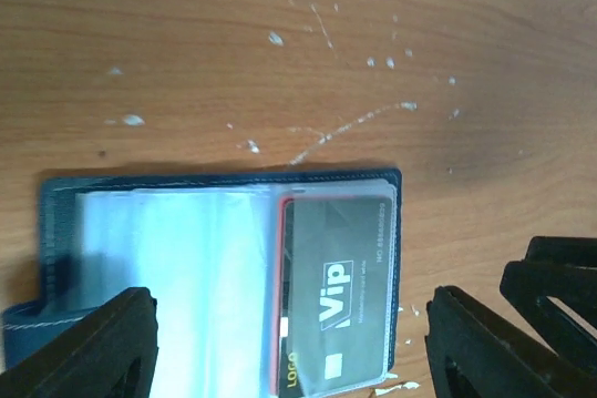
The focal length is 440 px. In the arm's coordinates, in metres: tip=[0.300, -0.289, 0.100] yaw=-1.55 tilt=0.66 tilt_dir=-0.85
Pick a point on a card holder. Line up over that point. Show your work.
Card holder: at (245, 258)
Going straight down, the gripper lands at: (186, 244)
Offset right in the image: about 0.023 m
Offset up in the image: about -0.007 m
Image right, in the arm's axes = (cos(yaw), sin(yaw)) = (cos(-1.55), sin(-1.55)) = (0.021, -1.000)
Image up, in the arm's axes = (-sin(yaw), cos(yaw)) = (1.000, 0.021)
Move = offset right * image right + offset up * image up = 0.023 * (0.021, -1.000) + (-0.007) * (1.000, 0.021) = (-0.007, -0.023) m
Target = tip + move = (0.300, -0.289) + (-0.007, -0.023) = (0.293, -0.312) m
Distance to move = sqrt((-0.007)^2 + (-0.023)^2) = 0.024 m
Lined up already (within 0.02 m)? 0.024 >= 0.02, so no
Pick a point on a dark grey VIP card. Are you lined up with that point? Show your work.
Dark grey VIP card: at (338, 237)
Going straight down, the gripper lands at: (186, 244)
Offset right in the image: about 0.064 m
Offset up in the image: about -0.002 m
Image right, in the arm's axes = (cos(yaw), sin(yaw)) = (cos(-1.55), sin(-1.55)) = (0.021, -1.000)
Image up, in the arm's axes = (-sin(yaw), cos(yaw)) = (1.000, 0.021)
Move = offset right * image right + offset up * image up = 0.064 * (0.021, -1.000) + (-0.002) * (1.000, 0.021) = (-0.001, -0.064) m
Target = tip + move = (0.300, -0.289) + (-0.001, -0.064) = (0.299, -0.353) m
Distance to move = sqrt((-0.001)^2 + (-0.064)^2) = 0.064 m
Lined up (within 0.02 m)? 0.064 >= 0.02, so no
